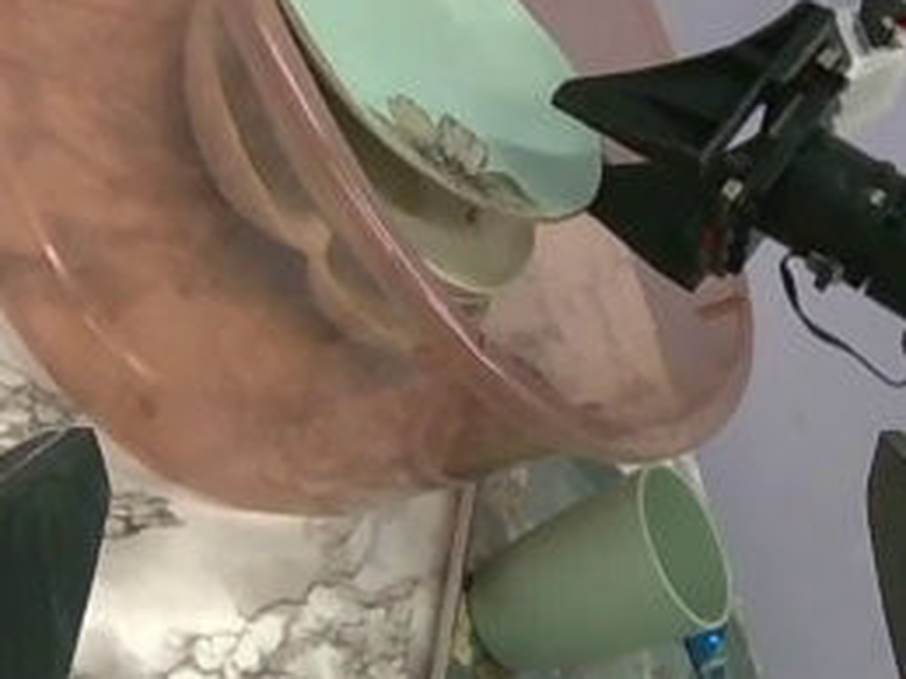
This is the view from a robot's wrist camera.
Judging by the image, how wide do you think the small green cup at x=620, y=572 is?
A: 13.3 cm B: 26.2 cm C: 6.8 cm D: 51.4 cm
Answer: C
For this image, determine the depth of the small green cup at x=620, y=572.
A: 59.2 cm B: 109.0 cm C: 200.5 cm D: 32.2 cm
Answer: A
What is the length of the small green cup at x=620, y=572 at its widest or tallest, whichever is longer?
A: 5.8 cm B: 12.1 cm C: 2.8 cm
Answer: B
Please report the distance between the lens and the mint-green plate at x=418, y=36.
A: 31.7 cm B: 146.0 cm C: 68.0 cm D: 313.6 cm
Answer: C
